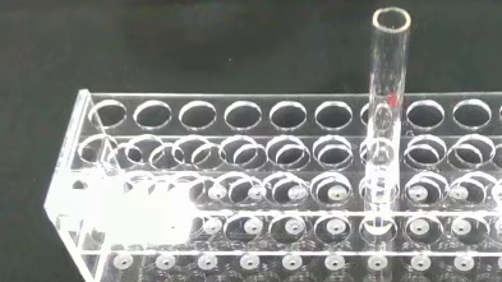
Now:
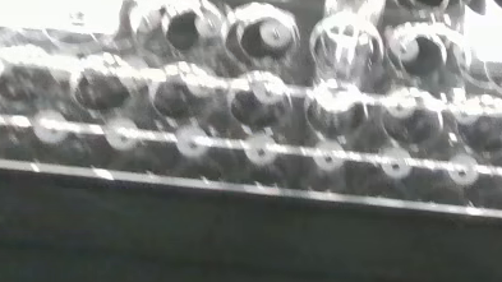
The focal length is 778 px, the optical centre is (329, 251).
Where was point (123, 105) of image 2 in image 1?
[251, 239]
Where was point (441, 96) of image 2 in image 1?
[437, 210]
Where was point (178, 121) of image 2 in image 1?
[284, 245]
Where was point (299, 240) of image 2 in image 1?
out of view
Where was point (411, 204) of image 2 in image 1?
out of view
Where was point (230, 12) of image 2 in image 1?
[310, 179]
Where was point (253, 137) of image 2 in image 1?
[330, 248]
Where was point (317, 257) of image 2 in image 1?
out of view
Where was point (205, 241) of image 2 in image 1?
out of view
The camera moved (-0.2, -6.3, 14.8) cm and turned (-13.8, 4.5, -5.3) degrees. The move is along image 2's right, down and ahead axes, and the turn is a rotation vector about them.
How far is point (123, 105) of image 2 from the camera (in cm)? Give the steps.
In image 1: (251, 239)
Lens distortion: small
With the camera's turn undone = (251, 239) rotated by (13.8, -4.5, 5.3) degrees = (195, 36)
Parallax in x = 195 − 123 = 72 px
Pixels from centre = 195 − 329 = -134 px
Depth = (focal length × move right − pixels from centre × move ahead) ÷ parallax = (778 × (-0.2) − (-134) × 14.8) ÷ 72 = (-155.6 − (-1983.2)) ÷ 72 = 1827.6 ÷ 72 = 25.4 cm
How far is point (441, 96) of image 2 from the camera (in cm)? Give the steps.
In image 1: (437, 210)
Lens distortion: small
With the camera's turn undone = (437, 210) rotated by (13.8, -4.5, 5.3) degrees = (391, 25)
Parallax in y = 25 − 96 = -71 px
Pixels from centre = 25 − 251 = -226 px
Depth = (focal length × move down − pixels from centre × move ahead) ÷ parallax = (778 × (-6.3) − (-226) × 14.8) ÷ (-71) = (-4901.4 − (-3344.8)) ÷ (-71) = -1556.6 ÷ (-71) = 21.9 cm
